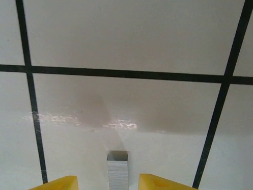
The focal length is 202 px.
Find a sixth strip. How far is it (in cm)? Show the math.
Pixel: (118, 171)
Endpoints: (107, 172), (127, 171)
Size in the image = sqrt((127 - 107)^2 + (172 - 171)^2) = 20 px
Physical size ≈ 1.3 cm
Distance from the camera = focal length * physical size / size in the image = 202 * 1.3 / 20 = 13.1 cm
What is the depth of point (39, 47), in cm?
10.1
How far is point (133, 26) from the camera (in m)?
0.09
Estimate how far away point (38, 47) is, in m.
0.10
